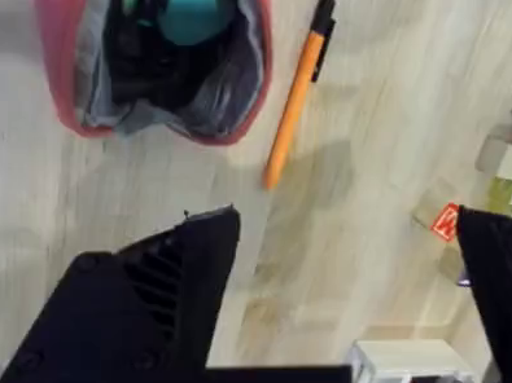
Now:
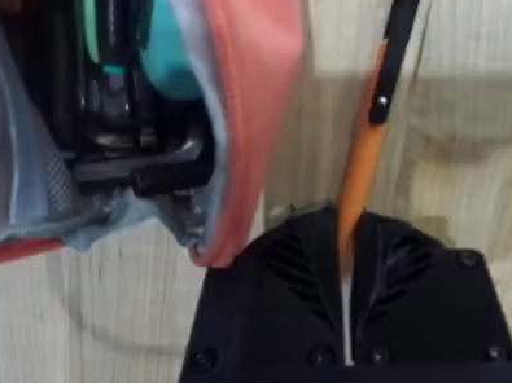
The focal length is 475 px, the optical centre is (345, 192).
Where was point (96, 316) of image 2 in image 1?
[79, 195]
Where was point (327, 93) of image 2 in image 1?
hidden
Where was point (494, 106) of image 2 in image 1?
[353, 65]
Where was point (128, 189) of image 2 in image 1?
[145, 100]
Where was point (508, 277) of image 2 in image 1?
[353, 168]
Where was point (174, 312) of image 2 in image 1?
[140, 191]
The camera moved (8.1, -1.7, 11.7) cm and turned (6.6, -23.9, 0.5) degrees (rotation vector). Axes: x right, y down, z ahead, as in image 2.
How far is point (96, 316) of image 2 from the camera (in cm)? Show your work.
Same point in image 1: (79, 195)
Lens distortion: small
With the camera's turn undone = (79, 195) rotated by (-6.6, 23.9, -0.5) degrees = (300, 248)
Disparity in x = 300 - 96 = 204 px
Pixels from centre = 300 - 345 = -45 px
Depth = (focal length * move right - pixels from centre * move ahead) / disparity = (475 * 8.1 - (-45) * 11.7) / 204 = (3847.5 - (-526.5)) / 204 = 4374 / 204 = 21.4 cm
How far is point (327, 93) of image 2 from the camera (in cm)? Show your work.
Same point in image 1: hidden, so can't triangulate
Depth: about 19.3 cm
